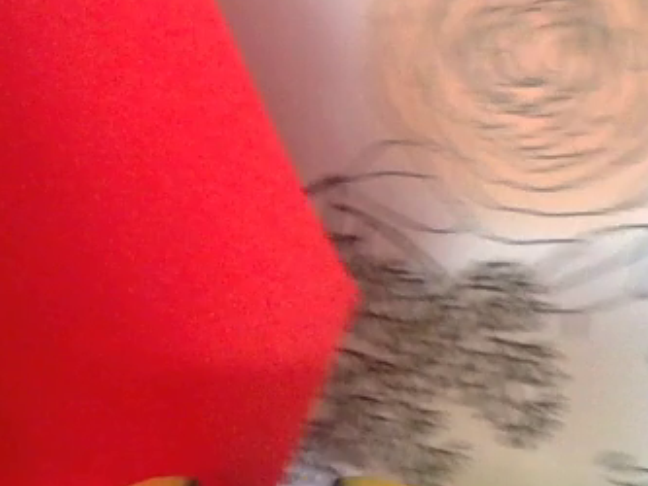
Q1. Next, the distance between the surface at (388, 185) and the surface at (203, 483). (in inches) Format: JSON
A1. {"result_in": 1.9}

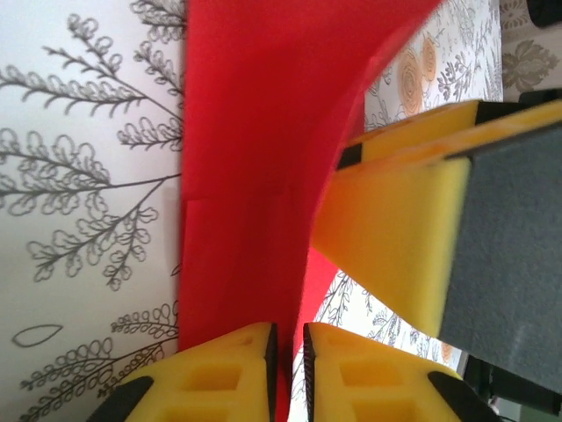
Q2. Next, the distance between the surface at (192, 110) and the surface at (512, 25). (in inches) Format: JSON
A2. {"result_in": 20.8}

